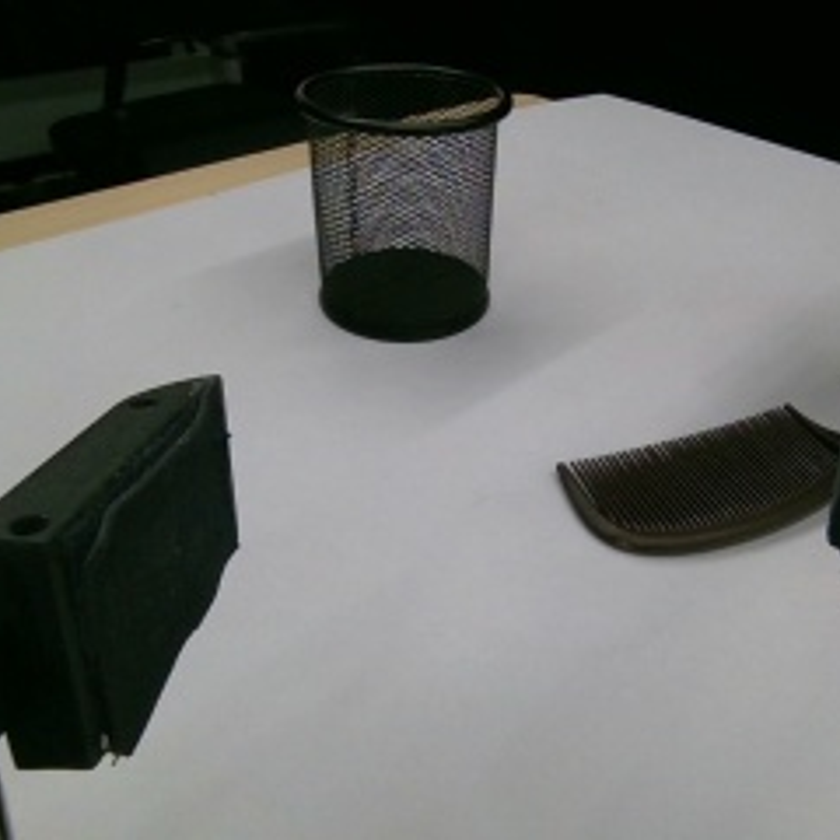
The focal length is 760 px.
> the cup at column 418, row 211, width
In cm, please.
7.5 cm
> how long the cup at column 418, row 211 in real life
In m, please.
0.129 m
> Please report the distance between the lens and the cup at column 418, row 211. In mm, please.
312 mm
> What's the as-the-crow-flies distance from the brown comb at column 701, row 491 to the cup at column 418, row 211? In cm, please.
15.8 cm
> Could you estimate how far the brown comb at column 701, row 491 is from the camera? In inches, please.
11.0 in
